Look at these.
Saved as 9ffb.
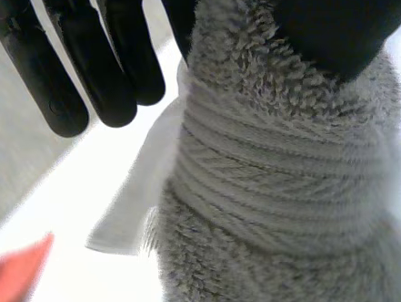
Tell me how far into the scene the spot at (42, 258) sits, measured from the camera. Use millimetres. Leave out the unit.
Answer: 378
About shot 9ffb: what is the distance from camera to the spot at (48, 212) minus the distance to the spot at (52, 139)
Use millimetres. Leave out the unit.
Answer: -168
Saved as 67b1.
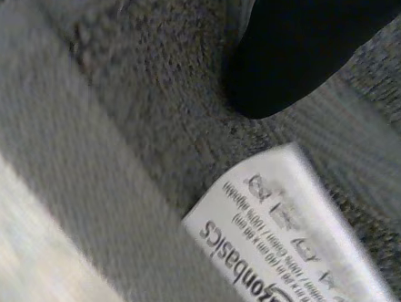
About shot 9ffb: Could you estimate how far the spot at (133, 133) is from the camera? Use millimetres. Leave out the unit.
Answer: 483
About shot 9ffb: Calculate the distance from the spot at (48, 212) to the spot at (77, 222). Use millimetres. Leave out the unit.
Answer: 127
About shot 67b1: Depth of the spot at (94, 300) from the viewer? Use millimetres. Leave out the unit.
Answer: 539
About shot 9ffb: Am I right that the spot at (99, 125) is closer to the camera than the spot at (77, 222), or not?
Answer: No
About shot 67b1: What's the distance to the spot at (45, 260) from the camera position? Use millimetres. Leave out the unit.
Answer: 598
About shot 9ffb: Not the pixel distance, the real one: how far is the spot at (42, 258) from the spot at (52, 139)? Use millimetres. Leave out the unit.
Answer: 340
